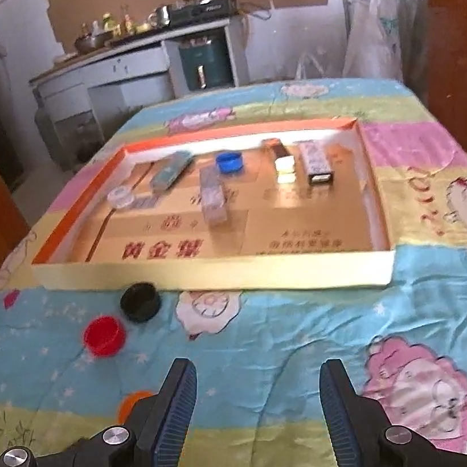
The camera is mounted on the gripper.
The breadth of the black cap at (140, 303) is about 3.2 cm.
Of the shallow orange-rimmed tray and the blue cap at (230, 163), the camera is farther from the blue cap.
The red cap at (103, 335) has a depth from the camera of 23.4 cm.
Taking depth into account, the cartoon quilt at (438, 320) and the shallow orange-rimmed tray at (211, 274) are 15.6 cm apart.
